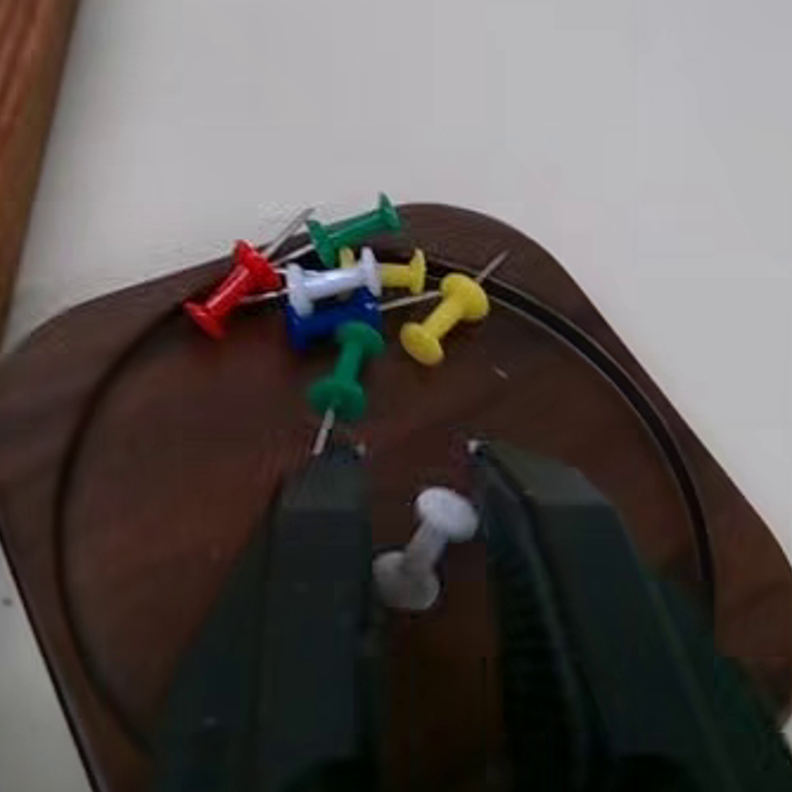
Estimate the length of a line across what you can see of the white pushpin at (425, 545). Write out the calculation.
Actual span ≈ 1.6 cm
Endpoints: (391, 605), (457, 492)
Span in the image = √((457 - 391)² + (605 - 492)²) = 131 px
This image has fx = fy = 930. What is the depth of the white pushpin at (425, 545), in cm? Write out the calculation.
Depth = focal length · actual span / span in the image = 930 · 1.6 / 131 = 11.4 cm
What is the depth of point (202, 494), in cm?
11.8
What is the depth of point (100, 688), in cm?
10.2
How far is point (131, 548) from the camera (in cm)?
11.2
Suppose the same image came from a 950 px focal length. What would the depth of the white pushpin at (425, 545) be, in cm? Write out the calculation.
Depth = focal length · actual span / span in the image = 950 · 1.6 / 131 = 11.6 cm
